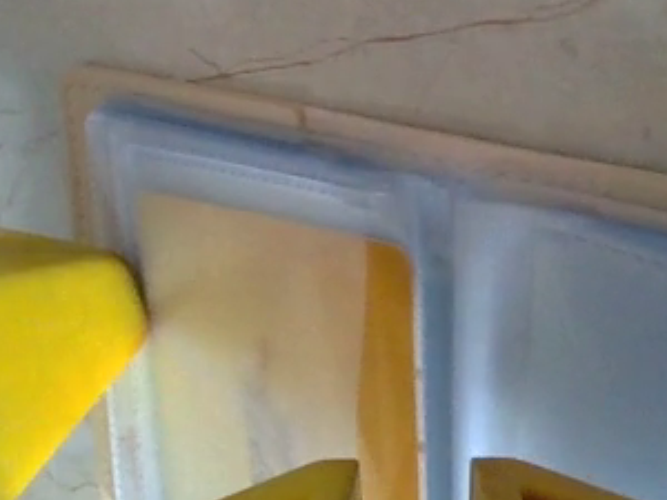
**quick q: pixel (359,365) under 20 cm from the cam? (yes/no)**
yes

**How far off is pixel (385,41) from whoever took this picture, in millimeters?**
approx. 104 mm

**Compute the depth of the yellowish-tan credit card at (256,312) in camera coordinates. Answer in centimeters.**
approx. 13.5 cm

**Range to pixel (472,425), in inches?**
approx. 4.4 in

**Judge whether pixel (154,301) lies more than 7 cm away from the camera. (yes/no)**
yes

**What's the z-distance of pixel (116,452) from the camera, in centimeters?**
approx. 18.2 cm

